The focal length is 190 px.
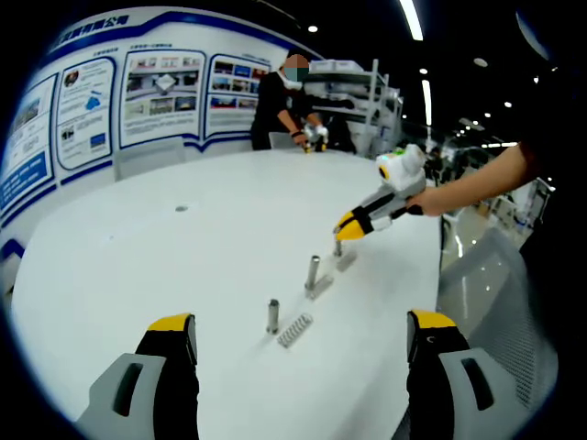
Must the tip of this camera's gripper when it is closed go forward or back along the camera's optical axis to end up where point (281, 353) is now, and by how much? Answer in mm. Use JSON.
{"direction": "forward", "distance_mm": 74}

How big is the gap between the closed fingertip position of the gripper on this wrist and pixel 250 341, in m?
0.130

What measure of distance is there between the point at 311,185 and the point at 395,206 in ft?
1.488

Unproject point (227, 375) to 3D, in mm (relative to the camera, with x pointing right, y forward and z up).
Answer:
(-77, 153, -163)

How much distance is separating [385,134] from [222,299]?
145.44 inches

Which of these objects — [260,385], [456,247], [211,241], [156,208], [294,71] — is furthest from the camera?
[294,71]

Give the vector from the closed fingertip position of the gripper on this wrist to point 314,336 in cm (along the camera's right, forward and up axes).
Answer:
(1.6, 9.8, -8.1)

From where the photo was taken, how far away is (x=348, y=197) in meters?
0.647

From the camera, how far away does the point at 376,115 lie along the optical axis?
91.41 inches

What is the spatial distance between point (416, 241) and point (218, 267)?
46.2cm

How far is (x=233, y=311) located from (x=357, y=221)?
0.235m

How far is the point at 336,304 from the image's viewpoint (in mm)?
261

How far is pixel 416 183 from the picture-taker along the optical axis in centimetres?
26.0

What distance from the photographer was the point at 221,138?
7.019 ft

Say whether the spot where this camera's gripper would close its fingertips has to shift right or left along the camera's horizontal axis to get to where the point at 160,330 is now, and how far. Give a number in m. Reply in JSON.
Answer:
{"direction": "left", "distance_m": 0.074}

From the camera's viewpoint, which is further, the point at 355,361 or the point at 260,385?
the point at 355,361

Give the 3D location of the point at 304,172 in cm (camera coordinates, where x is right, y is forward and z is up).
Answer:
(3.0, 87.4, 23.9)

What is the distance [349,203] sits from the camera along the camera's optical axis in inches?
23.72

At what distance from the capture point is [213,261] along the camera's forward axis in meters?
0.307

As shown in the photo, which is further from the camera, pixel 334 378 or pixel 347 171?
pixel 347 171

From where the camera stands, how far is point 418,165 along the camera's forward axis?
0.790ft

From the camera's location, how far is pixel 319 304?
259 millimetres

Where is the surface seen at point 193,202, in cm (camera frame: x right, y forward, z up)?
(-29.6, 49.3, 6.4)

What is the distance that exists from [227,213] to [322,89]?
3.629 meters

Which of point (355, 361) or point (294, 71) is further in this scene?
point (294, 71)

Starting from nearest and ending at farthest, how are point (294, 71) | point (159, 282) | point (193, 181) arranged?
point (159, 282), point (193, 181), point (294, 71)

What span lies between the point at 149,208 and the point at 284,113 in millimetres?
1163
